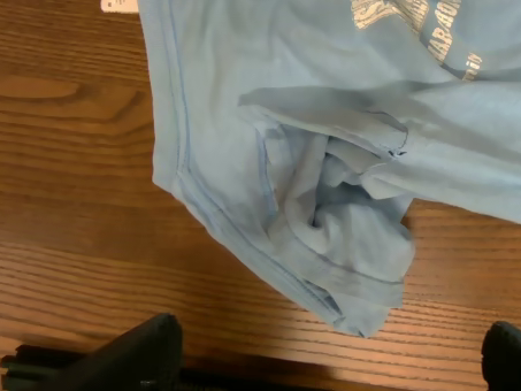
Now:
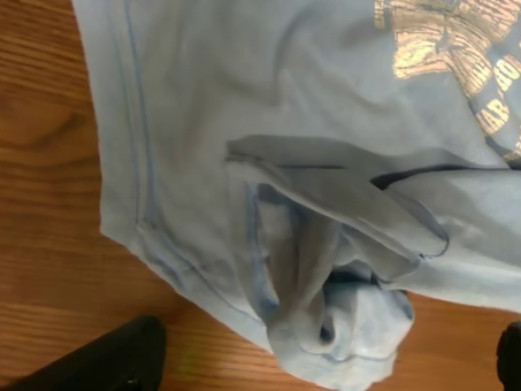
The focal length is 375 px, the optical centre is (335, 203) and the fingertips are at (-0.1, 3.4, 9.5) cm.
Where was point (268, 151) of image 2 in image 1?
[270, 99]
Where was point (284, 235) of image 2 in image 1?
[285, 162]
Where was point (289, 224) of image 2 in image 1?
[288, 153]
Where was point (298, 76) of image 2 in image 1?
[285, 37]
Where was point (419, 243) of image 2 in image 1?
[384, 138]
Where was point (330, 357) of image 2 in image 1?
[326, 259]
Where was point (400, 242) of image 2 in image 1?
[370, 140]
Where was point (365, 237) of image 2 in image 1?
[342, 143]
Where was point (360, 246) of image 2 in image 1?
[343, 156]
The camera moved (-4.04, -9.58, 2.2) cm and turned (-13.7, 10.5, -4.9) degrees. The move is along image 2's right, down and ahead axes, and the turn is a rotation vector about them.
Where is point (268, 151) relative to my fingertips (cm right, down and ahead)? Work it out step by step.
In image 1: (270, 99)
Lens distortion: small
With the camera's turn undone = (270, 99) rotated by (13.7, -10.5, 4.9) degrees = (199, -25)
Shift in y = -25 - 151 = -176 px
Pixels from centre = -25 - 203 = -228 px
Depth = (focal length * move down - pixels from centre * move ahead) / shift = (375 * (-9.58) - (-228) * 2.2) / (-176) = (-3592.5 - (-501.6)) / (-176) = -3090.9 / (-176) = 17.6 cm
Right of the camera = (x - centre x) * depth / focal length = (268 - 335) * 17.6 / 375 = -3.1 cm
Down from the camera = (y - centre y) * depth / focal length = (151 - 203) * 17.6 / 375 = -2.4 cm
From the fingertips = (right, down, depth) - fingertips = (-3.1, -2.4, 17.6) - (-0.1, 3.4, 9.5) = (-3.0, -5.8, 8.1) cm
Between the fingers? no
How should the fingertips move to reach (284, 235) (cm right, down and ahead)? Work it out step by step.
In image 1: (285, 162)
Lens distortion: small
With the camera's turn undone = (285, 162) rotated by (13.7, -10.5, 4.9) degrees = (215, 55)
Shift in y = 55 - 235 = -180 px
Pixels from centre = 55 - 203 = -148 px
Depth = (focal length * move down - pixels from centre * move ahead) / shift = (375 * (-9.58) - (-148) * 2.2) / (-180) = (-3592.5 - (-325.6)) / (-180) = -3266.9 / (-180) = 18.1 cm
Right of the camera = (x - centre x) * depth / focal length = (284 - 335) * 18.1 / 375 = -2.5 cm
Down from the camera = (y - centre y) * depth / focal length = (235 - 203) * 18.1 / 375 = 1.5 cm
From the fingertips = (right, down, depth) - fingertips = (-2.5, 1.5, 18.1) - (-0.1, 3.4, 9.5) = (-2.4, -1.9, 8.6) cm
Between the fingers? no
